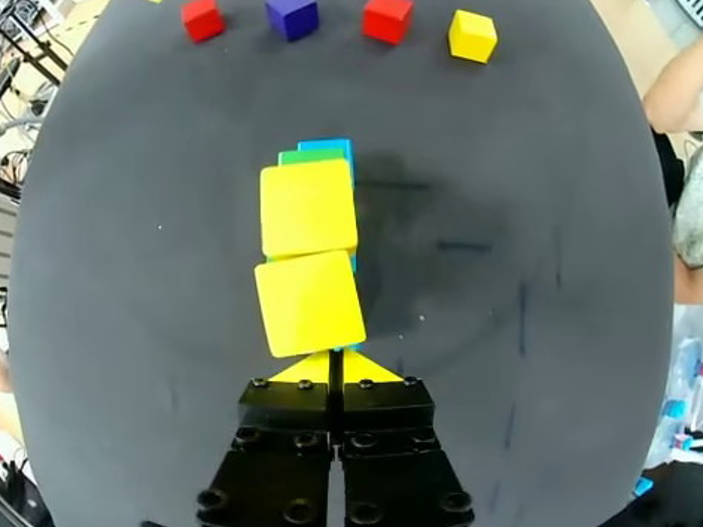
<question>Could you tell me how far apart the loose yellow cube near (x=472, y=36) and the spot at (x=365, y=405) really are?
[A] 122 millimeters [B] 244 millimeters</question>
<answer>B</answer>
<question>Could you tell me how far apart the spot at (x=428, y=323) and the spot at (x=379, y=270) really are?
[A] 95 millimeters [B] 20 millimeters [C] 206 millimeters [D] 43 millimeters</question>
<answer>D</answer>
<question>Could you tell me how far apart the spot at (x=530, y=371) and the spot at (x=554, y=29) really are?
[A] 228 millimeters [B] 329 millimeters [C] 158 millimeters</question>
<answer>B</answer>
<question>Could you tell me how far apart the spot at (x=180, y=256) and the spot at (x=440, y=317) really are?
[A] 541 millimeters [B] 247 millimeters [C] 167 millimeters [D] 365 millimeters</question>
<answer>C</answer>
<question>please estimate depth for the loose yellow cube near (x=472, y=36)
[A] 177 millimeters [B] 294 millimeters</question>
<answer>A</answer>
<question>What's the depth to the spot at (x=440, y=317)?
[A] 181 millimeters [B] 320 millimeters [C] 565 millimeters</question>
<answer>A</answer>
